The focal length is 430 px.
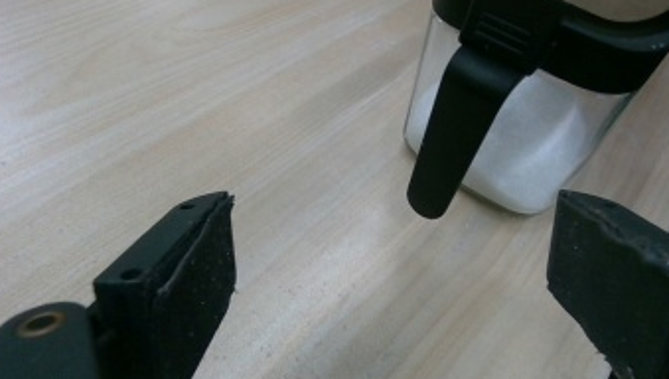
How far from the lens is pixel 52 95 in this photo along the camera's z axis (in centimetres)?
20.4

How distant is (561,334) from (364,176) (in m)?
0.096

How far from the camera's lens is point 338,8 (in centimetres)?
26.9

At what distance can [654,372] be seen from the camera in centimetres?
6.7

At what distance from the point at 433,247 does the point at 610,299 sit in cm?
9.1

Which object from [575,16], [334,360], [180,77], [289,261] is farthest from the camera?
[180,77]

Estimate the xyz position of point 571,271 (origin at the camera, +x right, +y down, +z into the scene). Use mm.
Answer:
(51, 18, 89)

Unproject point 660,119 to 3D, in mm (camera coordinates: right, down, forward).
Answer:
(179, -39, 223)

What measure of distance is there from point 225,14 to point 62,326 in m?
0.231

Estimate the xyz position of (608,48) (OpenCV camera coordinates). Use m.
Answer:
(0.079, -0.040, 0.117)

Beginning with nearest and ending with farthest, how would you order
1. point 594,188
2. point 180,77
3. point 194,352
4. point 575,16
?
1. point 194,352
2. point 575,16
3. point 594,188
4. point 180,77

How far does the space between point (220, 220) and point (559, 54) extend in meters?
0.106

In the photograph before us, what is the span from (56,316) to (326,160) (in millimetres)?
134

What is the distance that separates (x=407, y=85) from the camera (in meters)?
0.226

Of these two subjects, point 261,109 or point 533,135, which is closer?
point 533,135

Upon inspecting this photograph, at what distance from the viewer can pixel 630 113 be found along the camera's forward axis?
0.737 ft

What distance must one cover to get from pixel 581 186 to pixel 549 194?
36mm

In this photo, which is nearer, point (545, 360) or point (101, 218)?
point (545, 360)

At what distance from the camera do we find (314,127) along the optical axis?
0.663 ft

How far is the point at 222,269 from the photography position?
9.1 centimetres

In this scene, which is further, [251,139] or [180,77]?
[180,77]

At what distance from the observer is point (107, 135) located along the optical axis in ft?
0.626

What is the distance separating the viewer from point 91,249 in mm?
157
